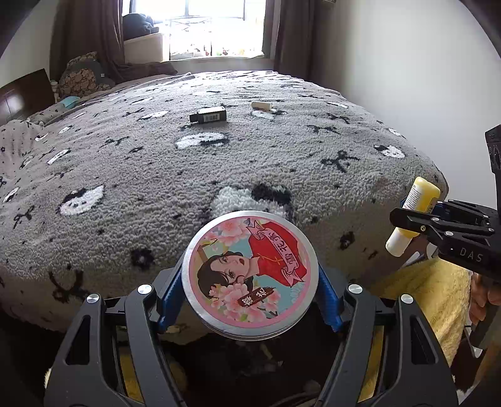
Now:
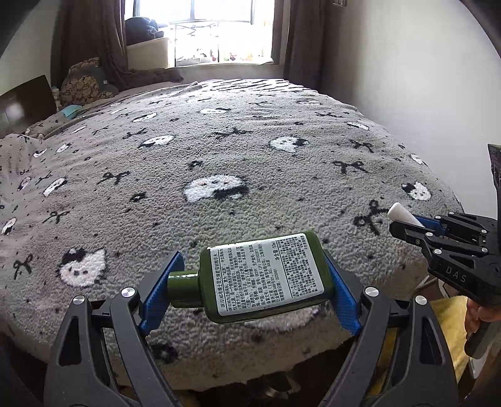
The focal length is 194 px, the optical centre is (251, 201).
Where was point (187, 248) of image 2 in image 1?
[174, 175]
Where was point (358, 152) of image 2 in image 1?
[333, 121]
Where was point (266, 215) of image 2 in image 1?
[243, 155]
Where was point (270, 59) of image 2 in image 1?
[261, 53]
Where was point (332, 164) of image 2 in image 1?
[306, 127]
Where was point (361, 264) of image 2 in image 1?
[327, 189]
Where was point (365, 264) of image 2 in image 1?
[332, 190]
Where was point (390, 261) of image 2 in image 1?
[358, 192]
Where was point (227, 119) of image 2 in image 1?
[216, 98]
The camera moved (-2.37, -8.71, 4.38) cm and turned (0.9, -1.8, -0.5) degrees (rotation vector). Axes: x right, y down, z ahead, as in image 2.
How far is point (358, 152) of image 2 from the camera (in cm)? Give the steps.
Match in image 1: (333, 121)
Lens distortion: too large to triangulate
Depth ≈ 41.4 cm
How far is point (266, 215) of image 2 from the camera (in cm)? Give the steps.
Match in image 1: (243, 155)
Lens distortion: small
Corrected for the turn = (243, 155) rotated by (-0.9, 1.8, 0.5) degrees = (250, 158)
Shift in y = 158 − 215 = -57 px
Pixels from centre = 158 − 201 = -43 px
Depth = (focal length × move down − pixels from centre × move ahead) / shift = (194 × (-8.71) − (-43) × 4.38) / (-57) = (-1689.74 − (-188.34)) / (-57) = -1501.4 / (-57) = 26.3 cm
